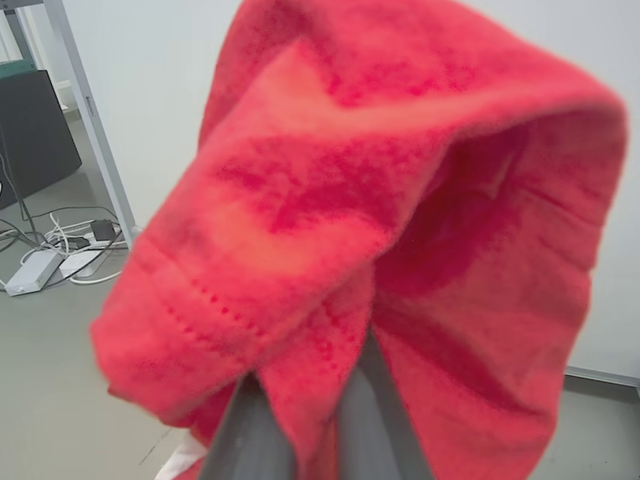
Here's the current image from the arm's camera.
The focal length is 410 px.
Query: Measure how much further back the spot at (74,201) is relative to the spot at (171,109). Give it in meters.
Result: Approximately 0.93 meters.
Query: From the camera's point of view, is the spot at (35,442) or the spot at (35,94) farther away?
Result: the spot at (35,94)
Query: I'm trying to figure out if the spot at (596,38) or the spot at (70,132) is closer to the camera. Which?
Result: The spot at (596,38) is nearer the lens.
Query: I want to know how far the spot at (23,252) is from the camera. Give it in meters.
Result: It's 1.31 meters away.
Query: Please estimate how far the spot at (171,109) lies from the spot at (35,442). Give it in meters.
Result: ~0.64 meters
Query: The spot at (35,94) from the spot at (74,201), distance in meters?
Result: Estimated: 0.51 meters.
